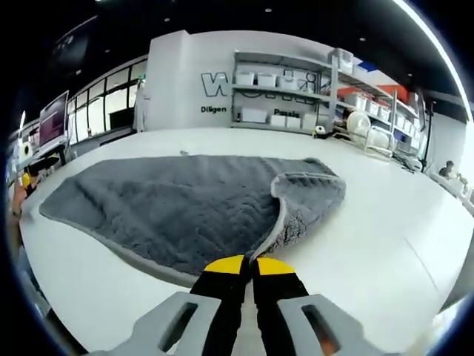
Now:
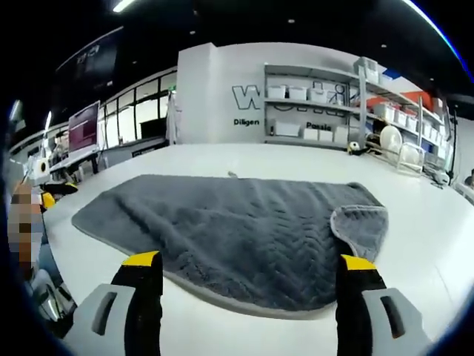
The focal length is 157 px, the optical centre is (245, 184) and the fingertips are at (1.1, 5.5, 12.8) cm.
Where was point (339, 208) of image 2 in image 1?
[283, 174]
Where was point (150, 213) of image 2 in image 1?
[101, 189]
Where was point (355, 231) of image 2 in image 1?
[301, 197]
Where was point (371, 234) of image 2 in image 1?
[321, 202]
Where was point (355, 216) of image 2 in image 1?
[302, 183]
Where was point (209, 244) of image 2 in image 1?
[144, 211]
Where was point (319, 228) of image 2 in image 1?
[260, 195]
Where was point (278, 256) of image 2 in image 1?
[206, 221]
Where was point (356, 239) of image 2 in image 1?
[301, 205]
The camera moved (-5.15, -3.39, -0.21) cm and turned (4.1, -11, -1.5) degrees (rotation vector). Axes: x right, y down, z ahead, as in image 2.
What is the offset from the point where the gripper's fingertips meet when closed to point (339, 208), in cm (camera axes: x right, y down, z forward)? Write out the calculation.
In image 1: (283, 174)
Lens distortion: too large to triangulate
Depth by eye ≈ 22.6 cm
Right of the camera ≈ 15.7 cm
Down from the camera ≈ 4.0 cm
From the fingertips = (right, down, depth) - fingertips = (15.7, 4.0, 22.6) - (1.1, 5.5, 12.8) = (14.6, -1.5, 9.8) cm
Is that point where the fingertips would close? no
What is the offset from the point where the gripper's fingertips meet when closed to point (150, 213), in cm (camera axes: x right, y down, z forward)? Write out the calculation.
In image 1: (101, 189)
Lens distortion: too large to triangulate
Depth by eye ≈ 25.2 cm
Right of the camera ≈ -17.8 cm
Down from the camera ≈ 5.3 cm
From the fingertips = (right, down, depth) - fingertips = (-17.8, 5.3, 25.2) - (1.1, 5.5, 12.8) = (-18.9, -0.2, 12.4) cm
Is that point where the fingertips would close? no
